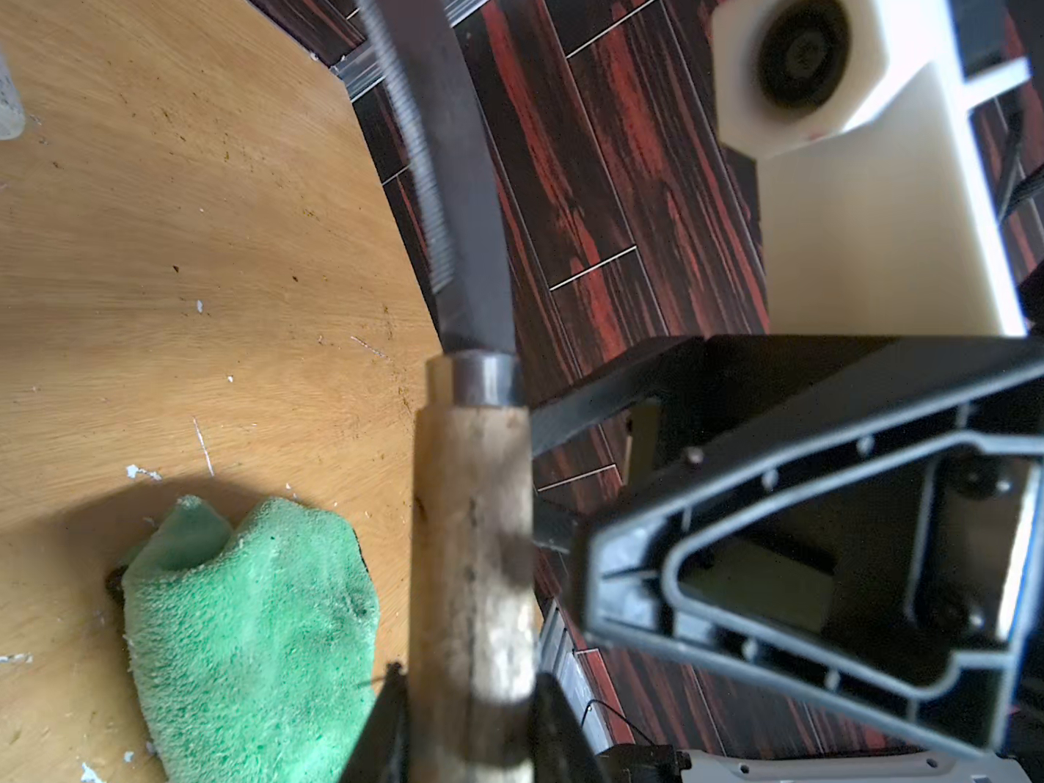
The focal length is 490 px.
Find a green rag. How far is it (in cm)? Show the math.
Pixel: (251, 607)
Opposite edges: (133, 675), (371, 668)
Size in pixels = sqrt((371 - 133)^2 + (675 - 668)^2) = 238 px
Physical size ≈ 10.8 cm
Depth = focal length * physical size / size in pixels = 490 * 10.8 / 238 = 22.2 cm
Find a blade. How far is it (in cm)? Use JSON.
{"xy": [466, 243], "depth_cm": 7.3}
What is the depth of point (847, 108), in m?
0.093
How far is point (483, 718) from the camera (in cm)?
7.1
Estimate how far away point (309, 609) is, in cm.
24.1
